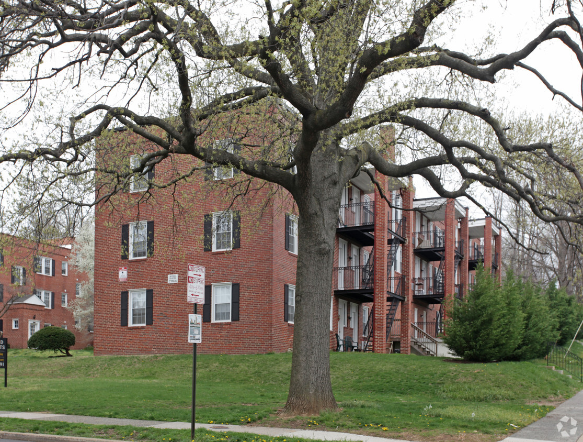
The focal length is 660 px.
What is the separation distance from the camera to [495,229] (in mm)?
47125

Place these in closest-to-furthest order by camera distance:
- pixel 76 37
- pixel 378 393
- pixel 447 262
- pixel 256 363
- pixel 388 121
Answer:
pixel 76 37, pixel 388 121, pixel 378 393, pixel 256 363, pixel 447 262

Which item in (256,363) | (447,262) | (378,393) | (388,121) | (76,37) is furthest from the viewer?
(447,262)

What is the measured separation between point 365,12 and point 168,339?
18.6 meters

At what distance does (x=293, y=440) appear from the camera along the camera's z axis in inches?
392

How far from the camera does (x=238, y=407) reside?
1448cm

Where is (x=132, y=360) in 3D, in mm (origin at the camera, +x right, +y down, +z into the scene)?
(-6431, 5616, 26656)

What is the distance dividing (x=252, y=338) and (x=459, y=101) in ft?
47.1

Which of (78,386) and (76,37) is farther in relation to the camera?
(78,386)

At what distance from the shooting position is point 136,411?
1353cm

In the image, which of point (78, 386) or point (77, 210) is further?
point (78, 386)

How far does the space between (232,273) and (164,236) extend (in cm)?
366

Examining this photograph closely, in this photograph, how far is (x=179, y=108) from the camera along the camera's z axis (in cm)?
1320

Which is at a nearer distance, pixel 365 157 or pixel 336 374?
pixel 365 157

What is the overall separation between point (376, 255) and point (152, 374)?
1035 cm

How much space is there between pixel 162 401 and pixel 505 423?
7755 millimetres

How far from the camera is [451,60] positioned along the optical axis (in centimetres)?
1448

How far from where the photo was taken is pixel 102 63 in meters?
12.3

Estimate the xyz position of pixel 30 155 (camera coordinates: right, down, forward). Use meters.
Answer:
(-5.31, -1.34, 13.41)

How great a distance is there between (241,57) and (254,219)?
438 inches

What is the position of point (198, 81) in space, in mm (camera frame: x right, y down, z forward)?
(-1901, -2847, 13461)

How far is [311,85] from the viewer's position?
13953mm

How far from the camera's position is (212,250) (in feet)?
89.5
